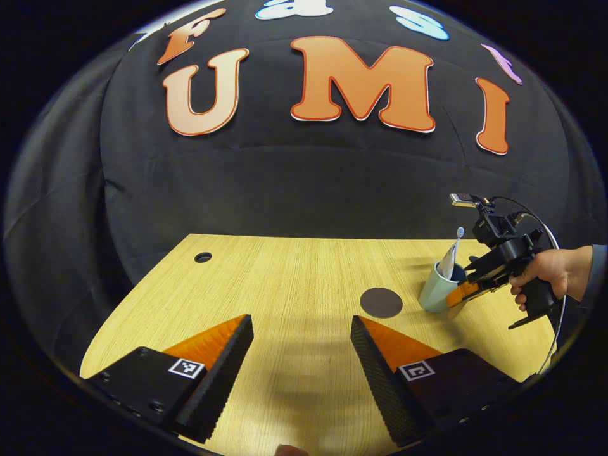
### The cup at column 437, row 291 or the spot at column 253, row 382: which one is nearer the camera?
the spot at column 253, row 382

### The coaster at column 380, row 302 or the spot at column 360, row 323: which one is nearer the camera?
the spot at column 360, row 323

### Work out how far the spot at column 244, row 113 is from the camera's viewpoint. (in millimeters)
434 millimeters

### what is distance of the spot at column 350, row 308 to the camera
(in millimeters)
404 millimeters

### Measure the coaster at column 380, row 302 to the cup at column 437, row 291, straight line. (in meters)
0.135 meters

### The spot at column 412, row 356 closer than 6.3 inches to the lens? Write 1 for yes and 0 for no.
1

